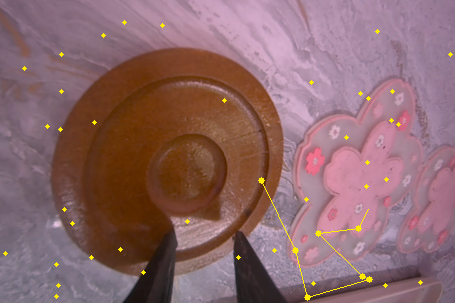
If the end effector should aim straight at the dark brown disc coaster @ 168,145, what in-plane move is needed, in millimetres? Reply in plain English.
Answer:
16 millimeters left and 46 millimeters up in the gripper's frame.
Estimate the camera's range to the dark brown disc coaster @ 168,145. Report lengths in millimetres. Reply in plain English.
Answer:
Roughly 85 millimeters from the viewpoint.
